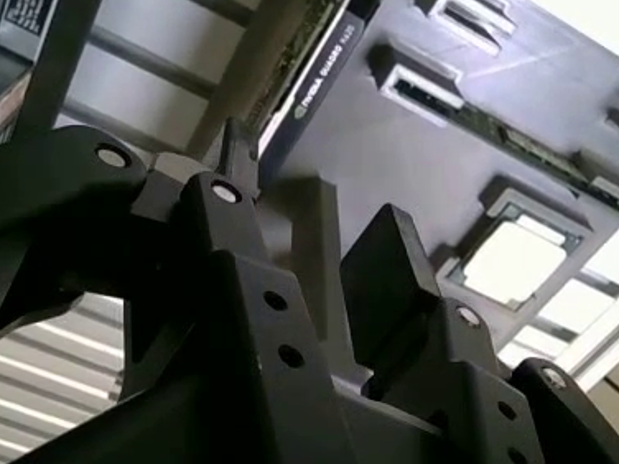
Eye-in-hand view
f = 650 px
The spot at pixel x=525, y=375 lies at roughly 11 centimeters from the camera.
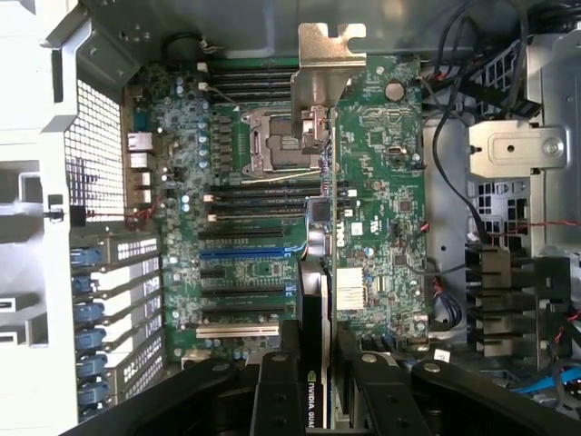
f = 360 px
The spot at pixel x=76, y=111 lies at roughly 24 centimeters from the camera.
